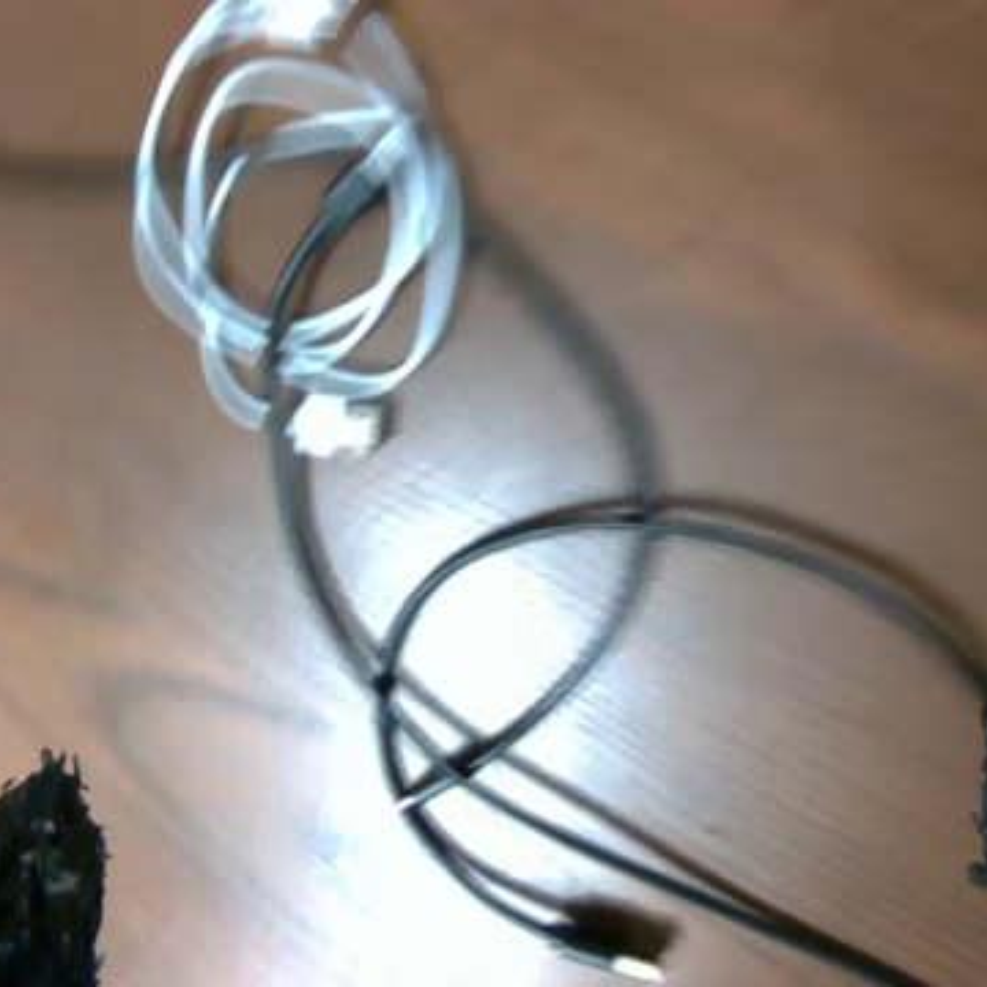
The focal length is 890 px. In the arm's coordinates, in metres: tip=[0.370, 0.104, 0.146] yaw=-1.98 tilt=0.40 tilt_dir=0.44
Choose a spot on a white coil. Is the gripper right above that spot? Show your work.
White coil: at (357, 100)
Where the gripper would land: (684, 521)
Offset right in the picture ≈ -0.094 m
Offset up in the picture ≈ 0.115 m
Picture right, in the arm's axes = (cos(yaw), sin(yaw)) = (cos(-1.98), sin(-1.98)) = (-0.398, -0.917)
Picture up, in the arm's axes = (-sin(yaw), cos(yaw)) = (0.917, -0.398)
Move = offset right × picture right + offset up × picture up = -0.094 × (-0.398, -0.917) + 0.115 × (0.917, -0.398) = (0.143, 0.040) m
Target = tip + move = (0.370, 0.104) + (0.143, 0.040) = (0.513, 0.144) m
Distance to move = √(0.143² + 0.040²) = 0.148 m
Lined up (within 0.02 m)? 0.148 ≥ 0.02, so no
